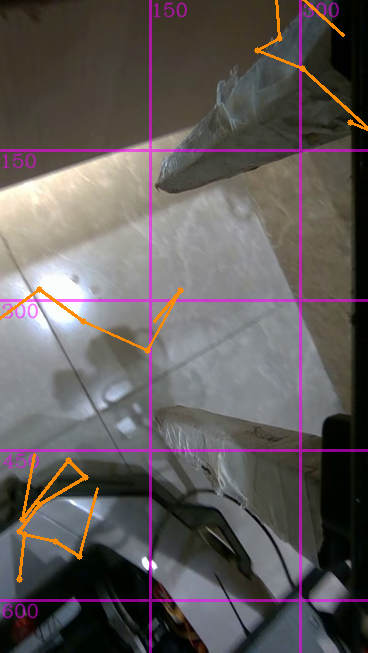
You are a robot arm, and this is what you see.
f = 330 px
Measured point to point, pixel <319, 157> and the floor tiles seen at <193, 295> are 14.6 inches apart.
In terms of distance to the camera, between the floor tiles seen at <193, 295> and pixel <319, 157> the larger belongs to the floor tiles seen at <193, 295>.
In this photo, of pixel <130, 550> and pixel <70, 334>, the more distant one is pixel <70, 334>.
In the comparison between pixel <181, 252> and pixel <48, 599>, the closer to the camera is pixel <48, 599>.
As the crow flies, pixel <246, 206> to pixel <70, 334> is 20.4 inches.
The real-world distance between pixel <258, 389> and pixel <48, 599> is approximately 22.5 inches.
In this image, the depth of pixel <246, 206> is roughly 32.5 inches.
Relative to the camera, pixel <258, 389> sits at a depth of 32.7 inches.
